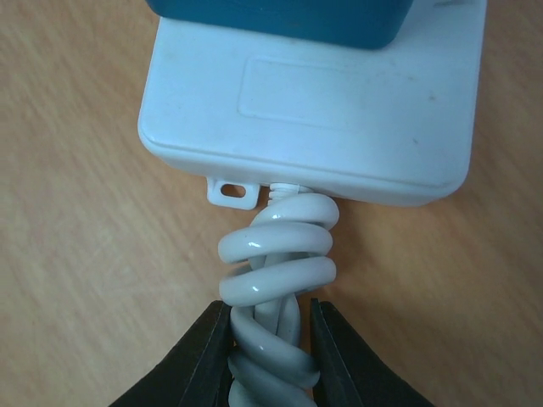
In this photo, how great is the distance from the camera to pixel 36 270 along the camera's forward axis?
0.11m

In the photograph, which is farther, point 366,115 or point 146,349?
point 146,349

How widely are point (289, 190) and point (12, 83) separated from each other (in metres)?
0.11

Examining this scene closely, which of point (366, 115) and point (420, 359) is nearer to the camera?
point (366, 115)

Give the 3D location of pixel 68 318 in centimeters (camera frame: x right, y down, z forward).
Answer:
(-6.5, 3.8, 10.8)

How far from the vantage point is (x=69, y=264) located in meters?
0.11

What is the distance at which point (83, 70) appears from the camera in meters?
0.12

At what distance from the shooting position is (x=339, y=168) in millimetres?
78

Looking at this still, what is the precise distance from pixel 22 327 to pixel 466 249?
0.472 feet

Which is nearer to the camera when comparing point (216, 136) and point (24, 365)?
point (216, 136)

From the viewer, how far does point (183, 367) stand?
0.06 metres

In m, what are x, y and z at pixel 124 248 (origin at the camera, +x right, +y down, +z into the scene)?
(-0.047, 0.016, 0.109)

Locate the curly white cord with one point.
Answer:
(276, 254)

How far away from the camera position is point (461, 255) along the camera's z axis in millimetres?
101

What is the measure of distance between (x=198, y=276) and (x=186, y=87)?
5.7 centimetres

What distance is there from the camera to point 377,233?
103 millimetres

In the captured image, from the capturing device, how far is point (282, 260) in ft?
0.29

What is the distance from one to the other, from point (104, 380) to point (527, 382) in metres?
0.13
